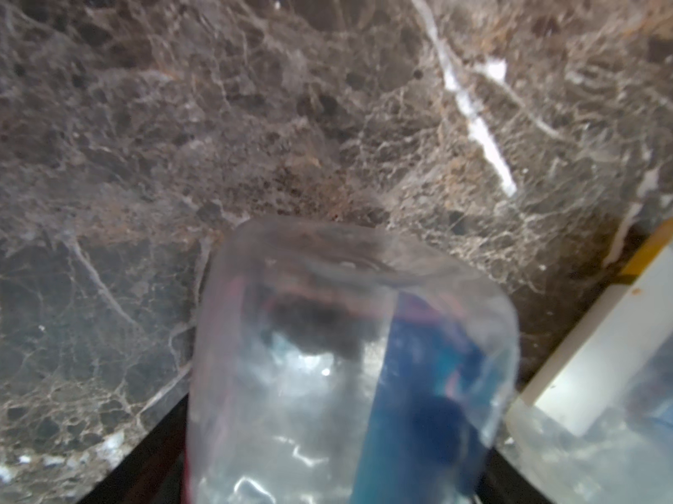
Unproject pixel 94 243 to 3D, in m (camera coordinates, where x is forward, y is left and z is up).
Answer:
(0.089, 0.083, 0.003)

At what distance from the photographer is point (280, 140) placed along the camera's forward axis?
93 millimetres

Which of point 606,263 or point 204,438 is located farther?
point 606,263

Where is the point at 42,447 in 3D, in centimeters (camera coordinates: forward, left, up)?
(10.1, 11.4, -7.1)

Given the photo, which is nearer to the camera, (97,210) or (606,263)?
(97,210)

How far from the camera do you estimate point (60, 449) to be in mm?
103

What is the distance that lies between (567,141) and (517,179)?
0.022 meters

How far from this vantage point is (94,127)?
0.268 feet

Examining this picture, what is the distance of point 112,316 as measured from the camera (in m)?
0.095

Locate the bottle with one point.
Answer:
(351,349)

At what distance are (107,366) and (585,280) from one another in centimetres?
19.3

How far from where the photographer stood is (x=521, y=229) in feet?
0.386

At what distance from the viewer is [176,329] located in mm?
101

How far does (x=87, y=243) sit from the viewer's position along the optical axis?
0.089 m

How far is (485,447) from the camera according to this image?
0.074 metres

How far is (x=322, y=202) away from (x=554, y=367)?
10.7 cm

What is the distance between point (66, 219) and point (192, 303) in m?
0.048

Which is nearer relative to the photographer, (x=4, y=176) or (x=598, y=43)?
(x=4, y=176)
